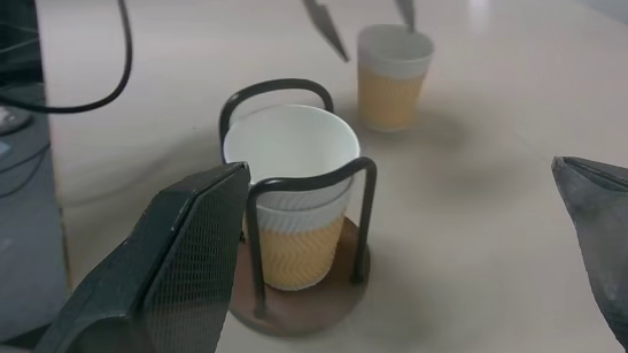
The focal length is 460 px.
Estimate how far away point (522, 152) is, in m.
0.44
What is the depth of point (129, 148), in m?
0.39
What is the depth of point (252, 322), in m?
0.28
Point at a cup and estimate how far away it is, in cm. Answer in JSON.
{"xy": [381, 89], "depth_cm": 39.9}
